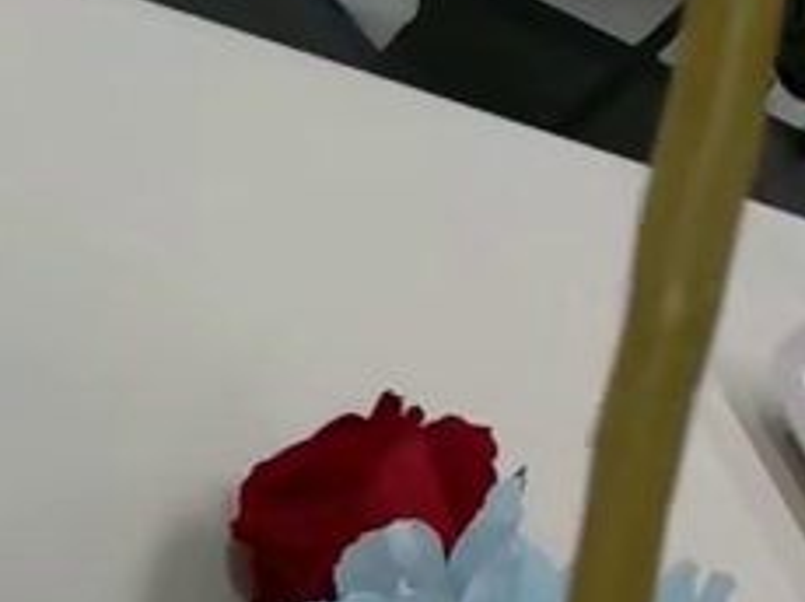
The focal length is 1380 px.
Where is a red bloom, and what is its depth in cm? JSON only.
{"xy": [295, 519], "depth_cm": 39.0}
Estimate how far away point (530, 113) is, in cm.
278.2
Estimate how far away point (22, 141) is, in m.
0.460
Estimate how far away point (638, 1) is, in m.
3.269
